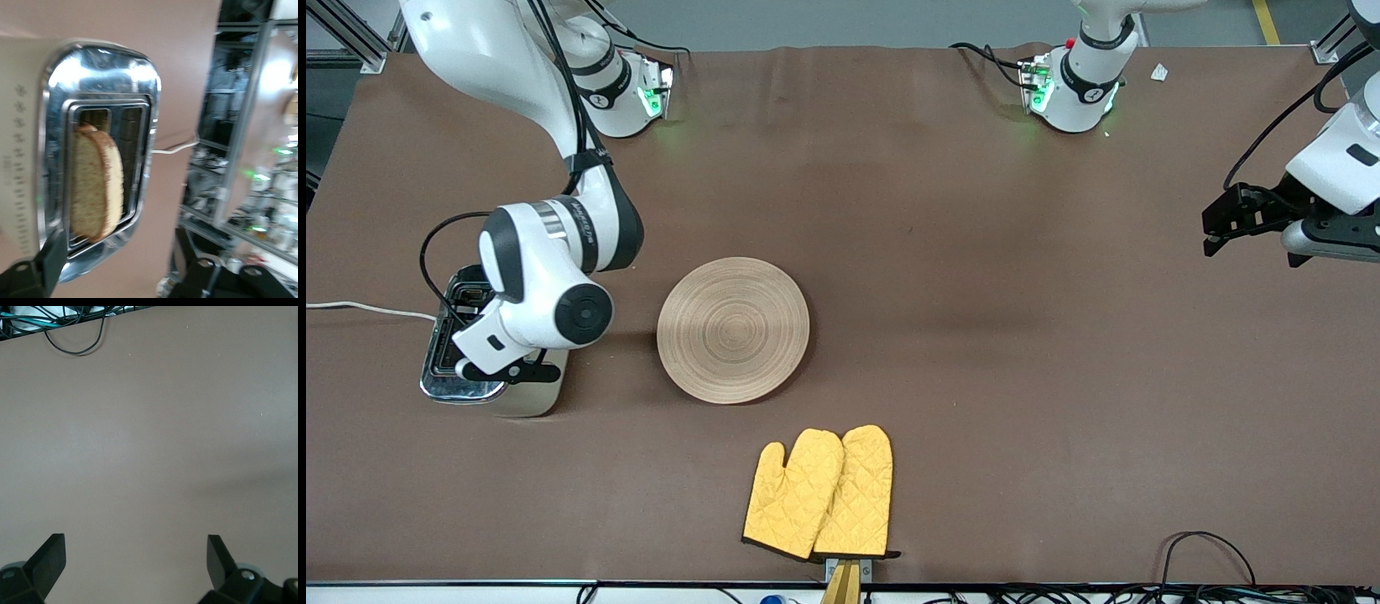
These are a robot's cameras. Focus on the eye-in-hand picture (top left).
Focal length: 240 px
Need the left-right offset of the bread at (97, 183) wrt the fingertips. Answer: 0.020 metres left
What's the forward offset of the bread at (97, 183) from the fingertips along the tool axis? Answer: ~0.034 metres
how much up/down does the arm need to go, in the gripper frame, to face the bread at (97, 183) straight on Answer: 0.029 metres up
